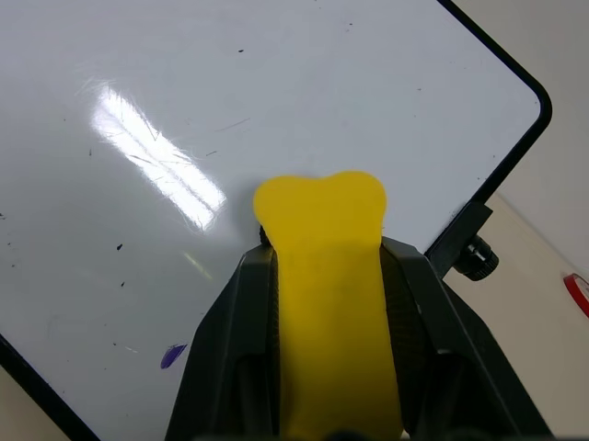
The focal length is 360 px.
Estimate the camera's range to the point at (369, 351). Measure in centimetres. 8.2 centimetres
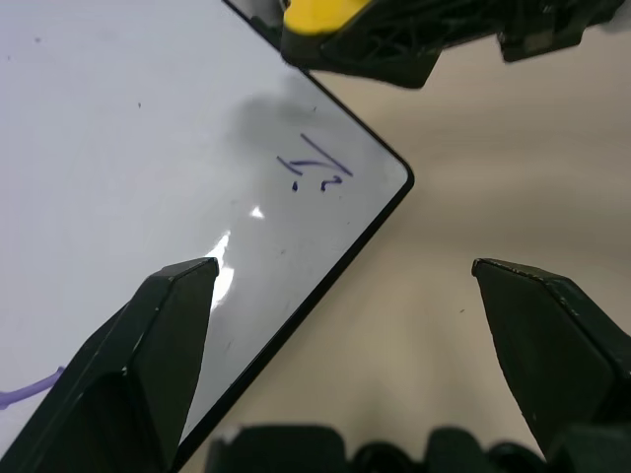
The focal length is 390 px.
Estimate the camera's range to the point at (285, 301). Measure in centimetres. 16.2 centimetres
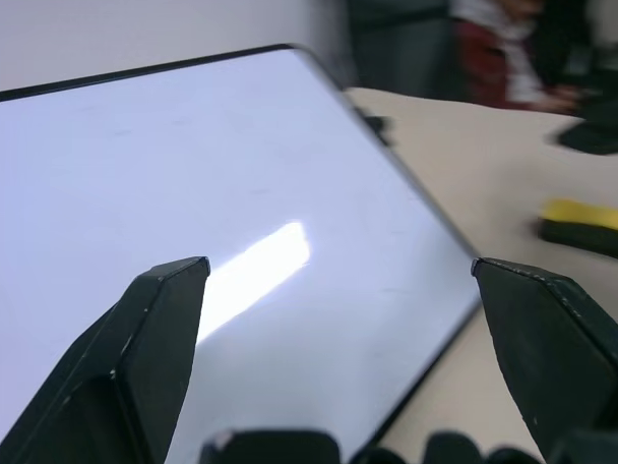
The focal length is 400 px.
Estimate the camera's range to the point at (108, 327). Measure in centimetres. 6.5 centimetres
